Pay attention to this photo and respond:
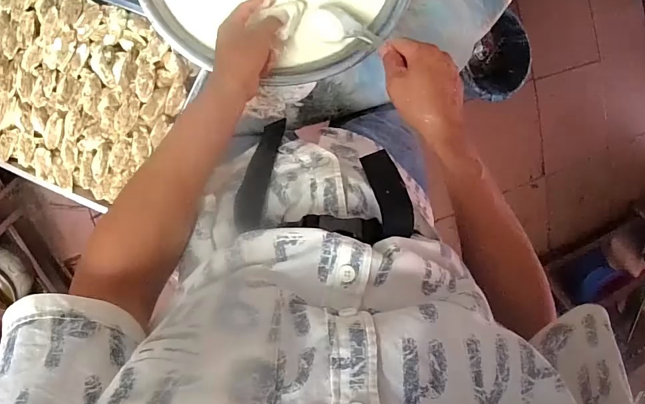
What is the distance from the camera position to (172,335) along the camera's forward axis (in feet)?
0.747

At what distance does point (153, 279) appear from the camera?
0.344 metres

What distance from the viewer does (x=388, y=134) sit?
0.611 m

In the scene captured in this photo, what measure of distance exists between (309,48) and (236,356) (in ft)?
1.374

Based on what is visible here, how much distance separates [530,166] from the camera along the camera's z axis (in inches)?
60.52

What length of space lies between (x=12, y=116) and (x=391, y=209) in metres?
0.594

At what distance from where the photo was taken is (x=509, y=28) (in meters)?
1.099

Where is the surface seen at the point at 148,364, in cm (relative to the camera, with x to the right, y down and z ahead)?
(-9.7, 9.4, 20.6)

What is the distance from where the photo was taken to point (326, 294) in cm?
30.3

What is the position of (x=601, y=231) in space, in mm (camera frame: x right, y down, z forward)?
(1427, 127, 1699)

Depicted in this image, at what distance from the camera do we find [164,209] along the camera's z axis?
34.5 centimetres

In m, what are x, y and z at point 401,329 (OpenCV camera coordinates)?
(0.053, 0.080, 0.252)

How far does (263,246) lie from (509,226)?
250 millimetres

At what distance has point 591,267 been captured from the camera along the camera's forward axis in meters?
1.730

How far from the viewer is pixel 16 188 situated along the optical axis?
123.8cm

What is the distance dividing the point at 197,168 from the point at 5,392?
0.265 meters
